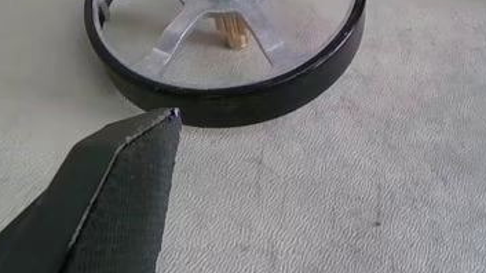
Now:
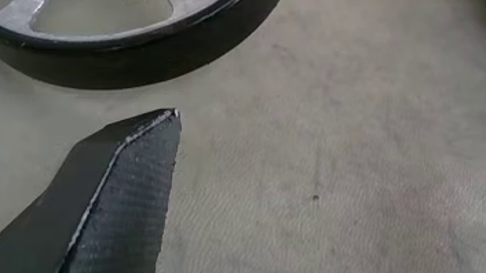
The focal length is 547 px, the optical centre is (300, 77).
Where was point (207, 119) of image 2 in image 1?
[289, 155]
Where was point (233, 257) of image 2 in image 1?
[313, 266]
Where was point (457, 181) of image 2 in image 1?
out of view
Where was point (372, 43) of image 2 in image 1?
[423, 99]
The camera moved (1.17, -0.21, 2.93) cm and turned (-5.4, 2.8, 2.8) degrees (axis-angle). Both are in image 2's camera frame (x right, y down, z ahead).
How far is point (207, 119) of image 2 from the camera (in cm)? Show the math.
In image 1: (289, 155)
Lens distortion: small
Without the rotation = (289, 155) rotated by (5.4, -2.8, -2.8) degrees = (265, 104)
Disparity in x = 265 - 207 = 58 px
Pixels from centre = 265 - 300 = -35 px
Depth = (focal length * move right - pixels from centre * move ahead) / disparity = (547 * 1.17 - (-35) * 2.93) / 58 = (639.99 - (-102.55)) / 58 = 742.54 / 58 = 12.8 cm
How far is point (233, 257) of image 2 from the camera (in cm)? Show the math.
In image 1: (313, 266)
Lens distortion: small
Without the rotation = (313, 266) rotated by (5.4, -2.8, -2.8) degrees = (294, 210)
Disparity in x = 294 - 233 = 61 px
Pixels from centre = 294 - 300 = -6 px
Depth = (focal length * move right - pixels from centre * move ahead) / disparity = (547 * 1.17 - (-6) * 2.93) / 61 = (639.99 - (-17.58)) / 61 = 657.57 / 61 = 10.8 cm
